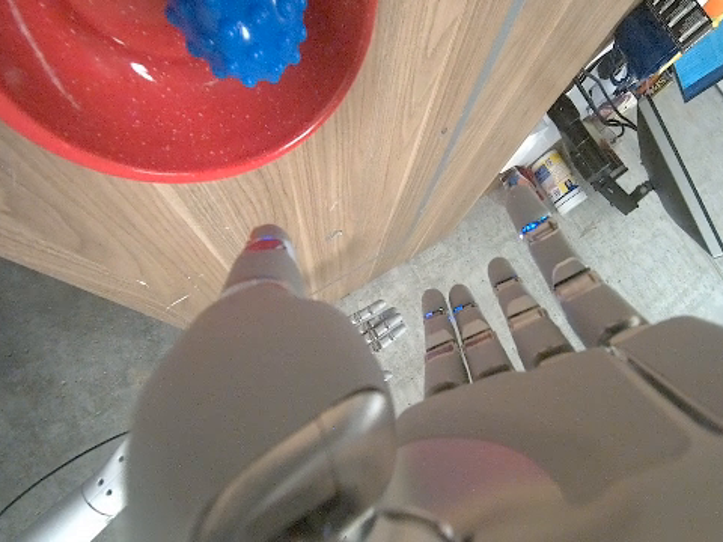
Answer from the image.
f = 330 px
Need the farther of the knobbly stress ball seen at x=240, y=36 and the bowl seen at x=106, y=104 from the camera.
The bowl.
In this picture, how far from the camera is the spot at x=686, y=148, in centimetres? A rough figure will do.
About 140 centimetres.
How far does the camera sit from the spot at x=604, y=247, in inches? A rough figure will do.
About 47 inches.
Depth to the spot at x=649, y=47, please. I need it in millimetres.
About 562 millimetres.
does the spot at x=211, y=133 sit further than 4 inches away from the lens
Yes.
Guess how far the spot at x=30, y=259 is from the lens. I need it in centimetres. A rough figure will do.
About 29 centimetres.
